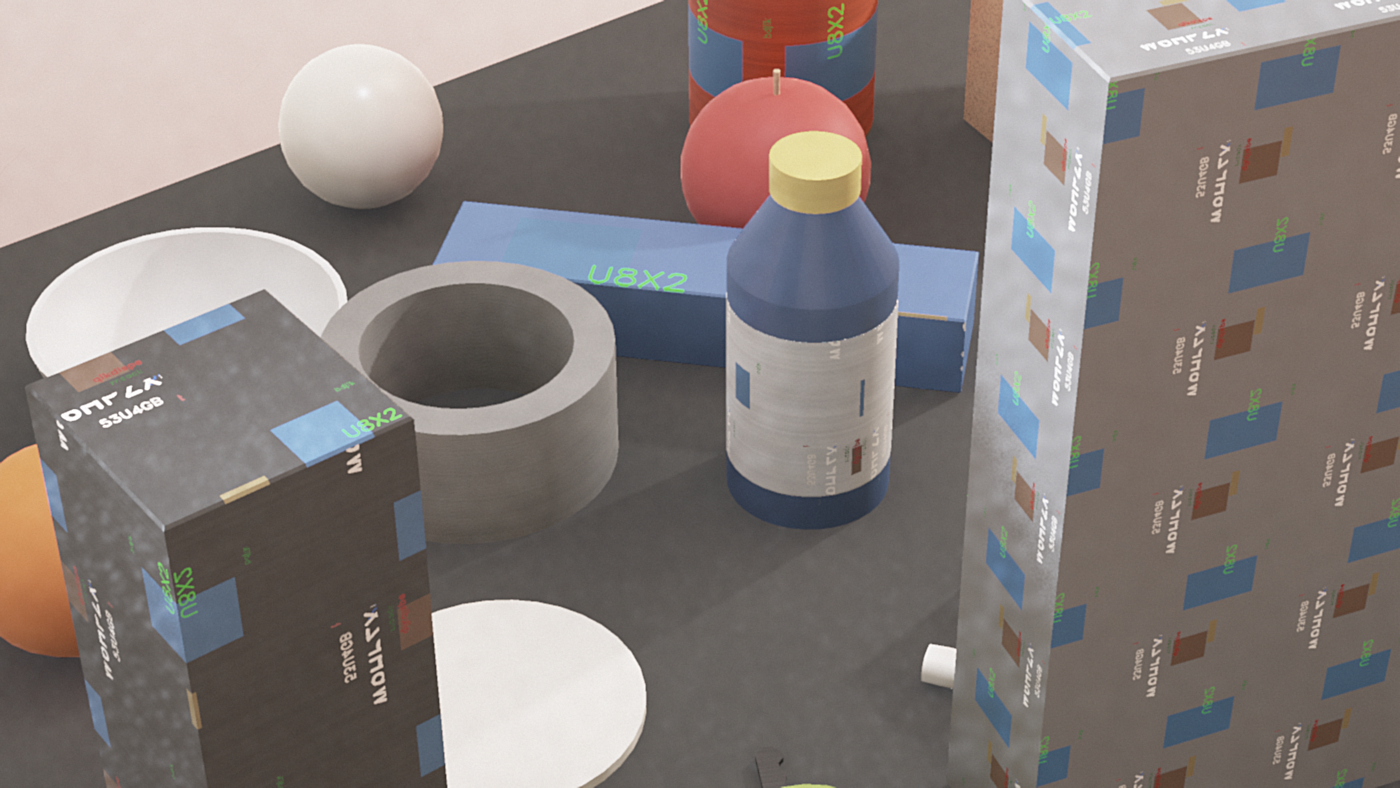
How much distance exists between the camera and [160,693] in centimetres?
64.2

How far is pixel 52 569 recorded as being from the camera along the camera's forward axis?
804mm

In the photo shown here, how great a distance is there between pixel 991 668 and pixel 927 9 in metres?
0.525

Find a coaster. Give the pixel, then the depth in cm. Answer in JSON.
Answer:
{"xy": [533, 696], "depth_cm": 82.5}

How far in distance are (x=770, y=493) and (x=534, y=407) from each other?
88 mm

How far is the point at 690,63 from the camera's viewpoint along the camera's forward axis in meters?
1.084

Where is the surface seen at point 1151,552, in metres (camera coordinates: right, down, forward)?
(0.122, 0.043, 0.692)

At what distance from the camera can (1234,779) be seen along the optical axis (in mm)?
765

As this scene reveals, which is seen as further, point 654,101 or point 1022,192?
point 654,101

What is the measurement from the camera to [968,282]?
95.9cm

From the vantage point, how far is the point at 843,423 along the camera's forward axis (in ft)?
2.858

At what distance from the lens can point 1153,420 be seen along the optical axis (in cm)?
66.3

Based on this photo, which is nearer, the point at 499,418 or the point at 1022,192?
the point at 1022,192

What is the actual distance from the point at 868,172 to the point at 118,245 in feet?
0.958

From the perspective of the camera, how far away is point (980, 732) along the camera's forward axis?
0.762 m

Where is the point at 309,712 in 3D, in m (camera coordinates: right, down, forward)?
(-0.099, 0.081, 0.650)

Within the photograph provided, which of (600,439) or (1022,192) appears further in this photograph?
(600,439)

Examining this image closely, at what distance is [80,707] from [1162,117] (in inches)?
16.36
